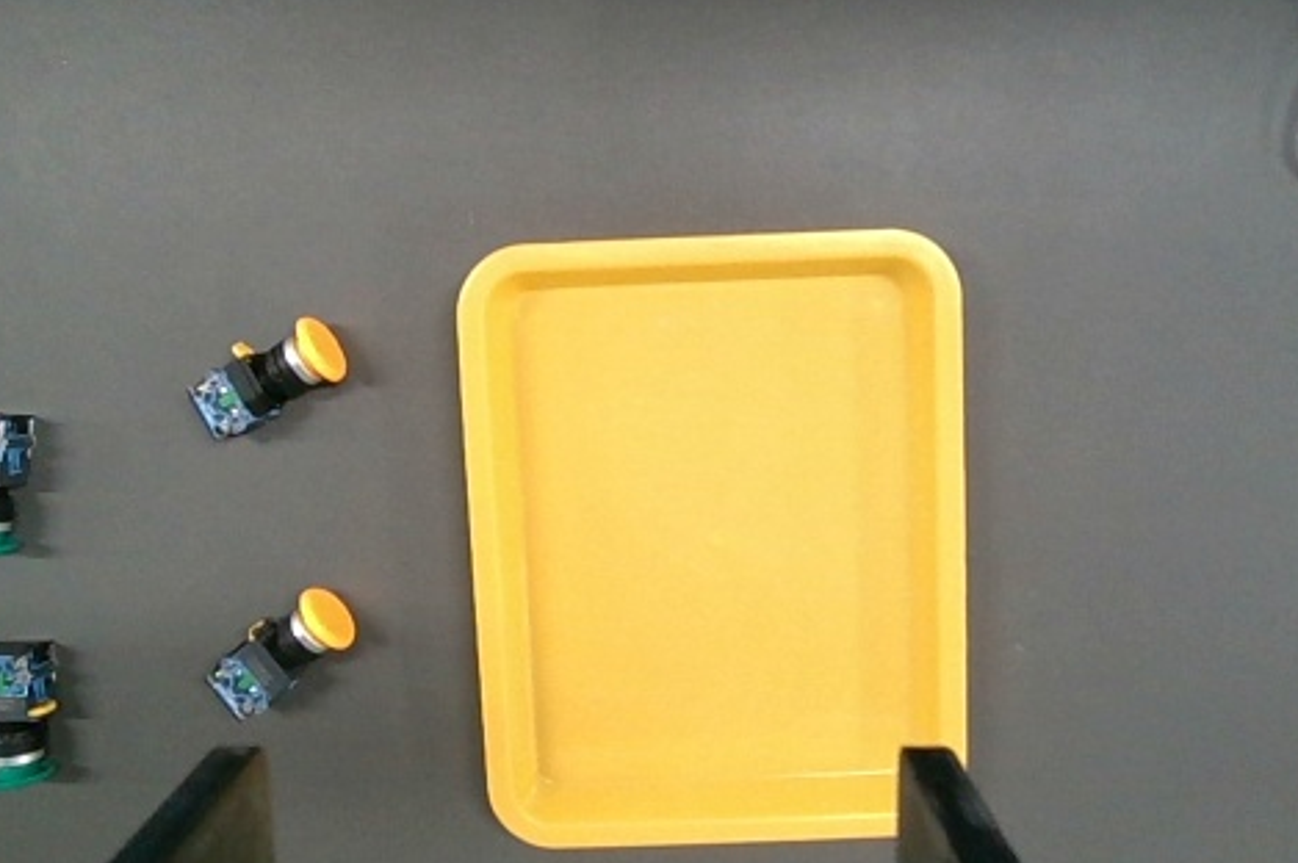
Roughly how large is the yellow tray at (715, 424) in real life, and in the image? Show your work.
Physical span: about 33.1 cm
Edge pixels: (706, 240), (728, 839)
Span in the image = sqrt((728 - 706)^2 + (839 - 240)^2) = 599 px
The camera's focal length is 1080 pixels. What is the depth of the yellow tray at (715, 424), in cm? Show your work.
Distance = focal length * physical span / span in the image = 1080 * 33.1 / 599 = 59.7 cm
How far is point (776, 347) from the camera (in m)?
0.590
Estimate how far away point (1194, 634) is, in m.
0.604
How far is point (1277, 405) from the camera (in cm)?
58.9
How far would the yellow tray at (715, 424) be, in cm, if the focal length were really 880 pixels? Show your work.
Distance = focal length * physical span / span in the image = 880 * 33.1 / 599 = 48.6 cm
